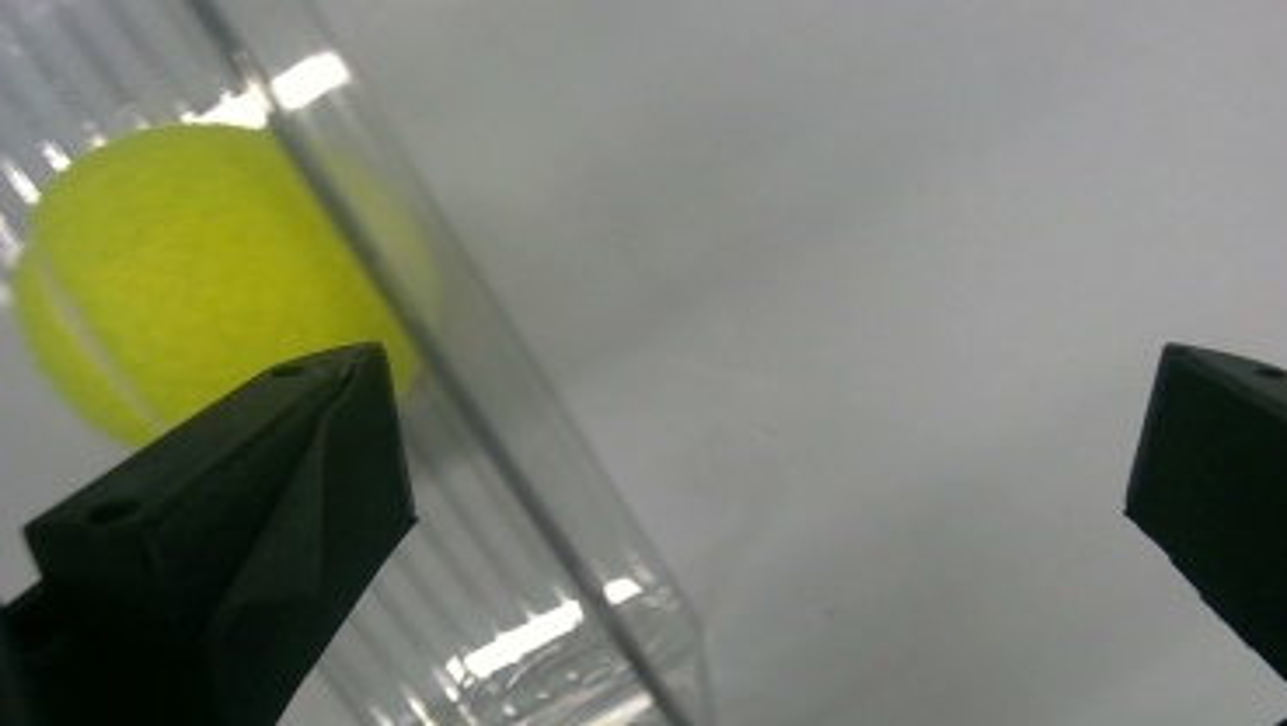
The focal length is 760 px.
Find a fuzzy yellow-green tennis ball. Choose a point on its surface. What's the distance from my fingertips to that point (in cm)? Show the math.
Where the fingertips would meet: pixel (769, 386), depth: about 10.8 cm
Fuzzy yellow-green tennis ball: pixel (193, 280), depth: about 12.2 cm
Ahead = object depth - fingertip depth = 12.2 - 10.8 = 1.4 cm
Right of the fingertips: about -9.3 cm
Down from the fingertips: about -1.8 cm
Straight-line distance = sqrt(ahead^2 + right^2 + down^2) = sqrt(1.4^2 + (-9.3)^2 + (-1.8)^2) = 9.6 cm
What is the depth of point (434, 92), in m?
0.180
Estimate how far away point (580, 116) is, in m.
0.184
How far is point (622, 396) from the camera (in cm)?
19.9
